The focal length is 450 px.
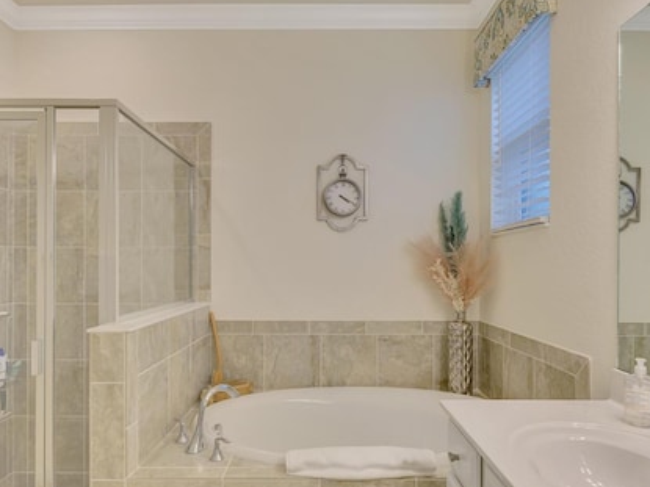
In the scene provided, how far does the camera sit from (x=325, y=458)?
1.45m

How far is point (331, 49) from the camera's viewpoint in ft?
8.24

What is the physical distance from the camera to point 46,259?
164 cm

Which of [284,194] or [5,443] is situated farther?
[284,194]

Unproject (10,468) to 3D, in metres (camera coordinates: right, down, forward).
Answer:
(-1.21, 0.87, 1.64)

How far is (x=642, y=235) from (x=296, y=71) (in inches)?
73.7

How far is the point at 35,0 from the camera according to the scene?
93.9 inches

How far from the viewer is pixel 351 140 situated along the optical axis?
2.50 m

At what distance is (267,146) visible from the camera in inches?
97.9

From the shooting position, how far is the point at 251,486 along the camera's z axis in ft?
4.66

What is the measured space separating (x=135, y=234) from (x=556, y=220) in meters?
1.61

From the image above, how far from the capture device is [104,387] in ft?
4.67

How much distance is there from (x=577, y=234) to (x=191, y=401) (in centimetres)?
178

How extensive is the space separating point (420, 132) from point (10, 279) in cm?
206

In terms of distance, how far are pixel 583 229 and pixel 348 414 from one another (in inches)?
54.7

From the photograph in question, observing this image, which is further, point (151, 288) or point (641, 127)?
point (151, 288)

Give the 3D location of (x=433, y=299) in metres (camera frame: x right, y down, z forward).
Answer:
(0.59, 0.32, 2.47)

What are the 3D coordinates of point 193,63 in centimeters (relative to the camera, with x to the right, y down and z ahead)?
(-73, -98, 250)

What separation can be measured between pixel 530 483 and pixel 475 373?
1.66 metres

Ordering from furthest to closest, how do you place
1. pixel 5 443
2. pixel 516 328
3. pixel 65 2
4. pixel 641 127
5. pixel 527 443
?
pixel 65 2
pixel 516 328
pixel 5 443
pixel 641 127
pixel 527 443

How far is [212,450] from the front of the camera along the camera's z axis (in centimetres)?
161

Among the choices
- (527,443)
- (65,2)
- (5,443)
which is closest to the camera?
(527,443)

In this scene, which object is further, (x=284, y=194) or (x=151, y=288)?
(x=284, y=194)
